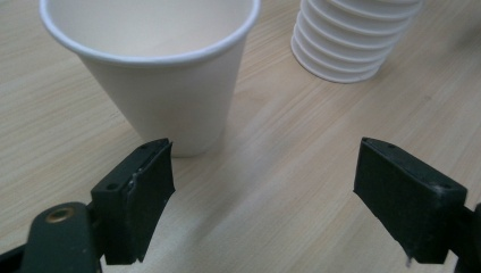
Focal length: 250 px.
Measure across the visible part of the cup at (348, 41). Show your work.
Physical size ≈ 8.3 cm
Endpoints: (292, 41), (396, 41)
Size in the image = 396 − 292 = 104 px
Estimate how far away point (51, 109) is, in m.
0.179
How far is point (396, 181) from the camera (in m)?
0.065
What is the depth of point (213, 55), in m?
0.086
